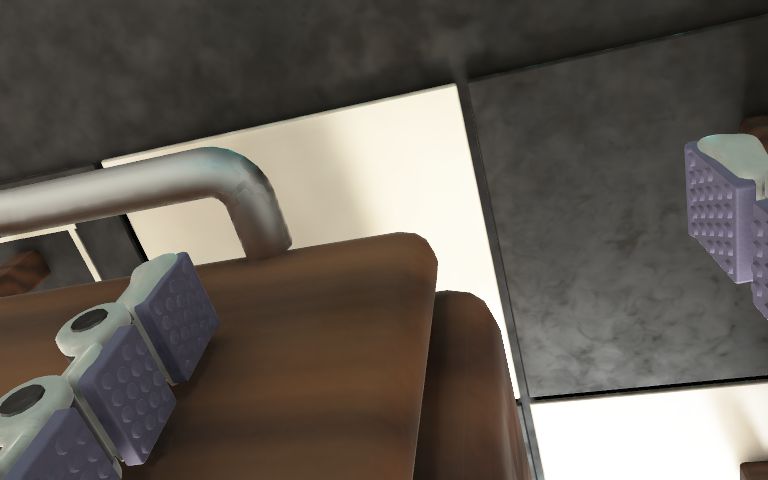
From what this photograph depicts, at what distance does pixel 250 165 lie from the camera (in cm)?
19.3

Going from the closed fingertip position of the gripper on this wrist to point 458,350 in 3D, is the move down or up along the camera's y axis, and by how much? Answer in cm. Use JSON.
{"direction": "down", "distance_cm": 3.0}

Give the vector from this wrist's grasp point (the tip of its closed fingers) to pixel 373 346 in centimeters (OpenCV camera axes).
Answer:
(-1.3, 2.5, -0.4)

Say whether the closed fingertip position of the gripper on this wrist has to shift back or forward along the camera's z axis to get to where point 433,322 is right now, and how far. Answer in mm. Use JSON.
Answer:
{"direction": "forward", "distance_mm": 36}

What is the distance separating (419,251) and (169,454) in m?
0.09

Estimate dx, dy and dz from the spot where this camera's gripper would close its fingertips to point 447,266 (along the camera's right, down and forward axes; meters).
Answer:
(0.084, 0.039, 0.784)

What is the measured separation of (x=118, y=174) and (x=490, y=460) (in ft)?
0.46

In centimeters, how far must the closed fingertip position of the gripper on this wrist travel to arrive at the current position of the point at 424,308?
2.5

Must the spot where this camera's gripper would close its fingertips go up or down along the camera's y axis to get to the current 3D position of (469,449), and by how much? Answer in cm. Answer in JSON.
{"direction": "down", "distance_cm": 4.8}

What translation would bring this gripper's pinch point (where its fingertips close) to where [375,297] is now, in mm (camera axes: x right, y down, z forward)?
(-13, 15, 14)

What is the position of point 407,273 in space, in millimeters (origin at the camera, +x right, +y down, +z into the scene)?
(7, 9, 173)

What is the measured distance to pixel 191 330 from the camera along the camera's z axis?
149 mm

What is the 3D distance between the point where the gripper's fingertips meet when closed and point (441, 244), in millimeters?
771

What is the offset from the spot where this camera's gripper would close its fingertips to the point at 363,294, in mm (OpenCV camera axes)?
(-16, 14, 17)

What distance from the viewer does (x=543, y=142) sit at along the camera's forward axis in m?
0.82

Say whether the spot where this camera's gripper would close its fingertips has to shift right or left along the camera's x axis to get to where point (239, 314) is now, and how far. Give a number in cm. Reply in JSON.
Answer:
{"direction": "left", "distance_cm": 5.1}

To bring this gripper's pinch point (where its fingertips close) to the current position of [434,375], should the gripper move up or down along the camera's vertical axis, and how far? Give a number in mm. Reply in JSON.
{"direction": "down", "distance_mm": 35}

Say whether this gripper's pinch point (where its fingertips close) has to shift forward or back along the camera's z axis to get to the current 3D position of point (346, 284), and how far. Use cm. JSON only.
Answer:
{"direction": "forward", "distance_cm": 2.4}

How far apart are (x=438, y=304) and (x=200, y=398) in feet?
0.26

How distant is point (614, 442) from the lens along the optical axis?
41.47 inches
